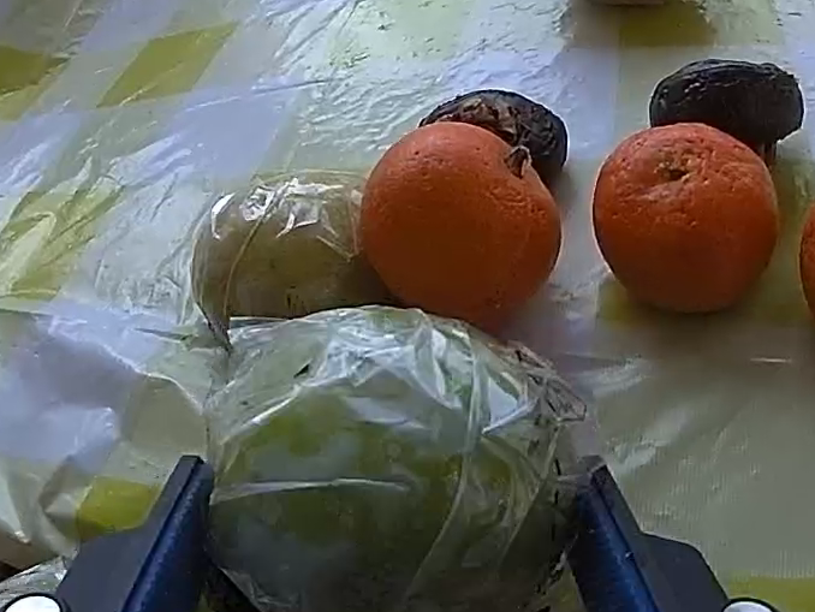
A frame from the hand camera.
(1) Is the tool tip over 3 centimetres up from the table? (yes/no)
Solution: no
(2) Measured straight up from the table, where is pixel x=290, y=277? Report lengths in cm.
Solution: 2.1 centimetres
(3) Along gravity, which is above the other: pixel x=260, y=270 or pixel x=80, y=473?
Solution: pixel x=260, y=270
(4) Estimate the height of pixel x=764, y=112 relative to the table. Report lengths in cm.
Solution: 2.3 centimetres
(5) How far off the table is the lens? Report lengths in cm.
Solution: 13.5 centimetres
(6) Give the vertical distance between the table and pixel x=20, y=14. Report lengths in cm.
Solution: 2.9 centimetres
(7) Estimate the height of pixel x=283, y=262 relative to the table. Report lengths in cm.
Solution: 2.3 centimetres
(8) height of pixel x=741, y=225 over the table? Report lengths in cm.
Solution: 2.5 centimetres
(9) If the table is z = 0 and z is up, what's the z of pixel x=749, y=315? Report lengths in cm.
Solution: 0.0 centimetres
